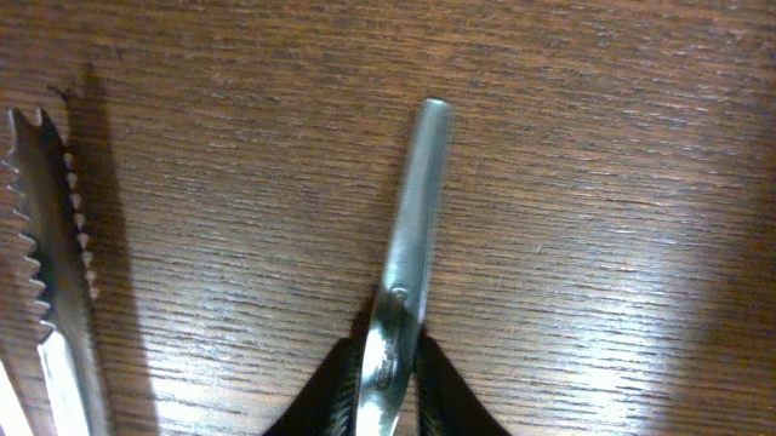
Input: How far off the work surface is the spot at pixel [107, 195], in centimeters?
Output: Its height is 0.0 cm.
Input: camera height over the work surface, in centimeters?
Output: The camera is at 8.6 cm.
